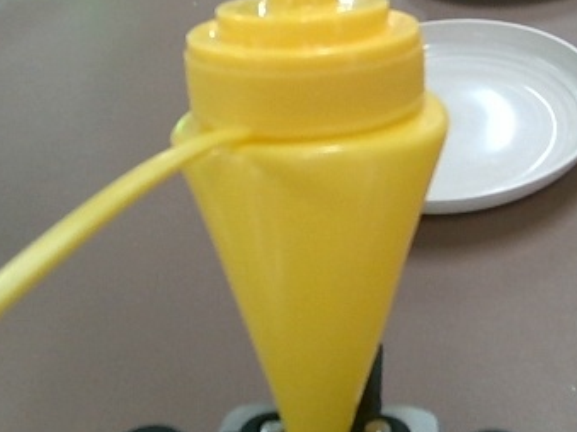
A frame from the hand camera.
What distance is point (x=361, y=176) from the camera at, in cm? Tell me briefly.
Answer:
Roughly 9.8 centimeters.
From where this photo was taken, how far away is point (x=492, y=24), in cm? Tell me briefly.
Answer:
44.5 centimeters or so.
what is distance of point (x=378, y=373) to the camera
Report lengths in cm. Answer in a sentence.
Answer:
Its depth is about 14.4 centimeters.
Where along the depth axis is point (x=96, y=376), counting from the camera, in cm? Tell me briefly.
Answer:
Looks like 33.2 centimeters.
Hey, which is nearer the camera, point (x=502, y=94) or point (x=286, y=201)? Answer in a sentence.
Answer:
Point (x=286, y=201) is nearer the lens.
Taking 97 centimeters as the threshold, is point (x=33, y=9) beyond it from the camera? Yes or no?
Answer:
no
